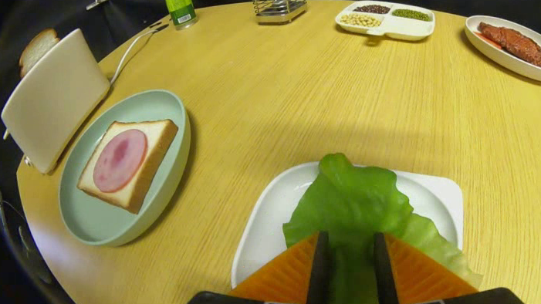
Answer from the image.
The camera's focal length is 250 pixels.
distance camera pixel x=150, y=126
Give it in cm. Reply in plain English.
Around 24.4 centimeters.

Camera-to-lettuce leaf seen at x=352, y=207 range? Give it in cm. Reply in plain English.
About 15.0 centimeters from the camera.

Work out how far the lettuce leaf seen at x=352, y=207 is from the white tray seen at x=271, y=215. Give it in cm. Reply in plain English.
Estimated: 6.0 centimeters.

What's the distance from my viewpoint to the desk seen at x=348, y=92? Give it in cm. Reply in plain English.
Approximately 25.5 centimeters.

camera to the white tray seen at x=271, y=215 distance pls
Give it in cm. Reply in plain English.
It's roughly 17.9 centimeters from the lens.

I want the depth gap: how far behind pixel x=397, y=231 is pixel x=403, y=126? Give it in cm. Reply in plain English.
Depth difference is 7.3 centimeters.

